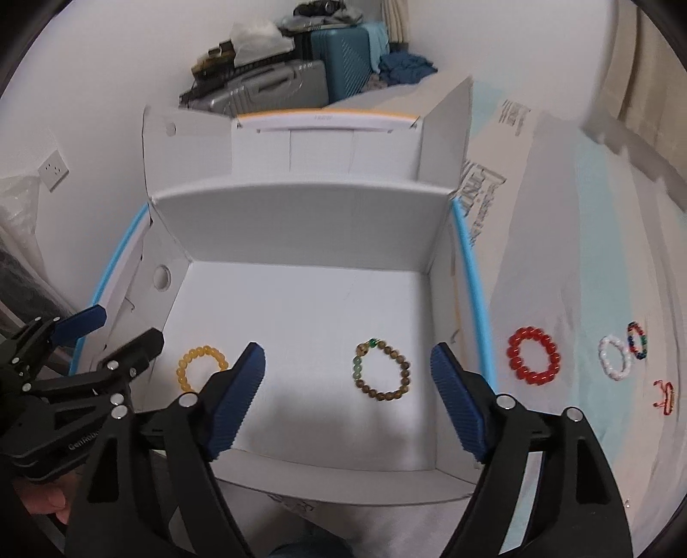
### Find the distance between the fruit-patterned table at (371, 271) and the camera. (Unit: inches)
This photo doesn't show any fruit-patterned table.

### Can the camera see the box right now?
Yep

